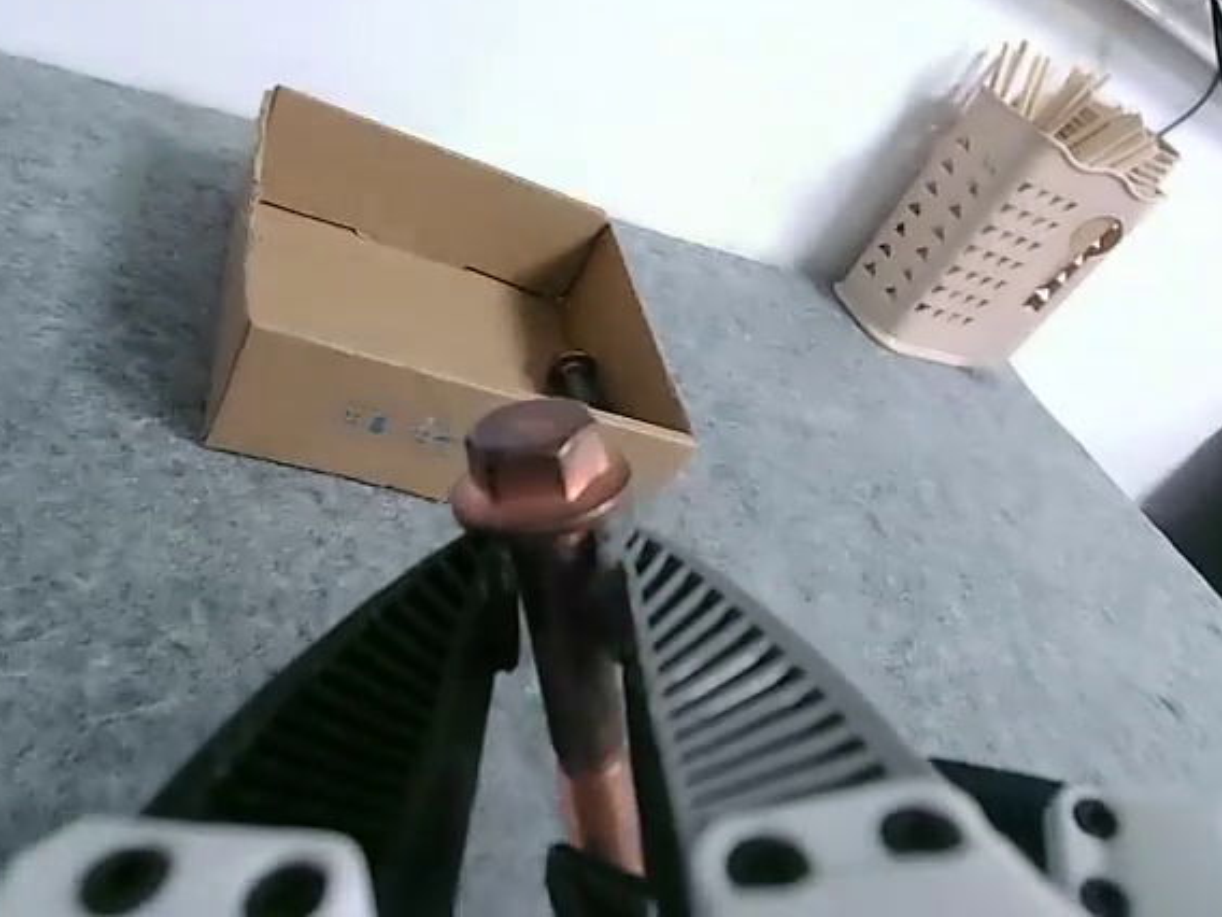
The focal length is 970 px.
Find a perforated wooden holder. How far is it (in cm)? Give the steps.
Location: (997, 231)
Opposite edges: (918, 355), (1064, 148)
Size in the image = √((1064 − 918)² + (355 − 148)²) = 253 px
Actual size ≈ 15.6 cm
Depth = focal length × actual size / size in the image = 970 × 15.6 / 253 = 59.8 cm
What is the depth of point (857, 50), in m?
0.53
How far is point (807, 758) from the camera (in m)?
0.09
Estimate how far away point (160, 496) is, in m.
0.27
